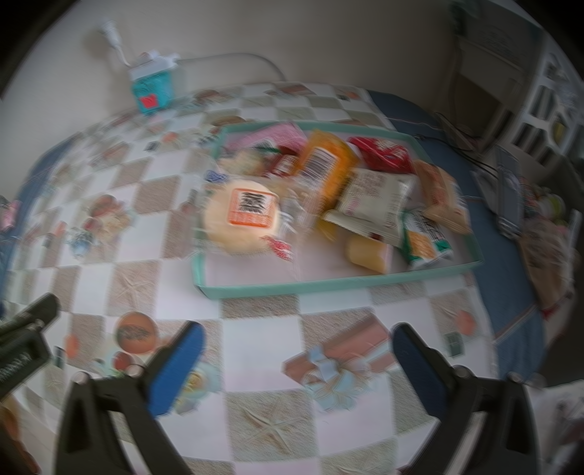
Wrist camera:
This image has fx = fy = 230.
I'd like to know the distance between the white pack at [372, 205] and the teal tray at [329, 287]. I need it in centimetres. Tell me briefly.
Approximately 7.6 centimeters.
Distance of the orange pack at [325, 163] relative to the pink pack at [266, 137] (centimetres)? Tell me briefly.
They're about 9.4 centimeters apart.
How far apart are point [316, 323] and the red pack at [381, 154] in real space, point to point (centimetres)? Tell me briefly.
roughly 21.2 centimeters
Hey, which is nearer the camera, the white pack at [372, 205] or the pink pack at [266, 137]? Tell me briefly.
Closer: the white pack
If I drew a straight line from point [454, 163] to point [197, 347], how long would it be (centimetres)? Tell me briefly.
Roughly 48.4 centimeters.
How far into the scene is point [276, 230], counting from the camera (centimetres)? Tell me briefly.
The depth is 14.6 centimeters.
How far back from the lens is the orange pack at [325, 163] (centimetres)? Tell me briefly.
Around 18.7 centimeters.
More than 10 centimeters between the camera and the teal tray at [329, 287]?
Yes
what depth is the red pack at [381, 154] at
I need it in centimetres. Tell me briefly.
It's about 24.2 centimeters away.
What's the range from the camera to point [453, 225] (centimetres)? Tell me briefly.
Maybe 19.1 centimeters.
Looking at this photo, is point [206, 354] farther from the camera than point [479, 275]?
No
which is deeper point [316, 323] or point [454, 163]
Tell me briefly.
Point [454, 163], it's more distant.
